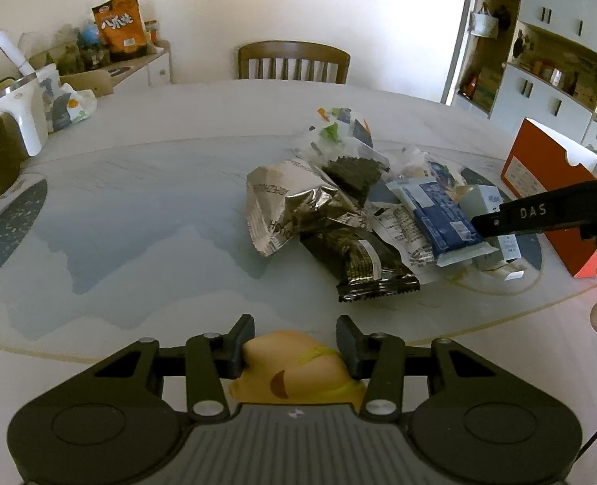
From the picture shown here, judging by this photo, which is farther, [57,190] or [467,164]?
[467,164]

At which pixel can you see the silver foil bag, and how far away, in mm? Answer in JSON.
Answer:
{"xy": [287, 205], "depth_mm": 201}

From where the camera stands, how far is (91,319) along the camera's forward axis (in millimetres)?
160

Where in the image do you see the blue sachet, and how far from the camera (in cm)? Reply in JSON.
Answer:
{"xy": [441, 221], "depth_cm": 19.7}

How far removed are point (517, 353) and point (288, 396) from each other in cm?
18.6

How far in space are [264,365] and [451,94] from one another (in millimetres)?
3429

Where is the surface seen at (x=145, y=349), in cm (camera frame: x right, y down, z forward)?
(-5.0, 3.5, 8.2)

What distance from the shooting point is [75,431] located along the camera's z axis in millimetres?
39

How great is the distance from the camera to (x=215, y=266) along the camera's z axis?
205mm

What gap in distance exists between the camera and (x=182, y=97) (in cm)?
47.0

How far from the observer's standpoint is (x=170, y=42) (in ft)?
2.996

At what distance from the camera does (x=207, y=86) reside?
52.6 centimetres

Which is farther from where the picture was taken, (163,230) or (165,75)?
(165,75)

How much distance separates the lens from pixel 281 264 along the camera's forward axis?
0.694ft

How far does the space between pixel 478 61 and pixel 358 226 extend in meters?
3.222

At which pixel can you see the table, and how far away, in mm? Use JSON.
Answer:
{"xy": [140, 209], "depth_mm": 242}

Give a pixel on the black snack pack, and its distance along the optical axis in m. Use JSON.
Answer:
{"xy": [361, 265], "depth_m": 0.170}

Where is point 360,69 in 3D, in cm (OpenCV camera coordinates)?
(27.8, -77.4, 113.2)

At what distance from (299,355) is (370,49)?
52.92 inches

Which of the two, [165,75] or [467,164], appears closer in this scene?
[467,164]

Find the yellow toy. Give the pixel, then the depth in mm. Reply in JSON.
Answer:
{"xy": [298, 372], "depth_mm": 103}

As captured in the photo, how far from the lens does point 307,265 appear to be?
0.698 ft
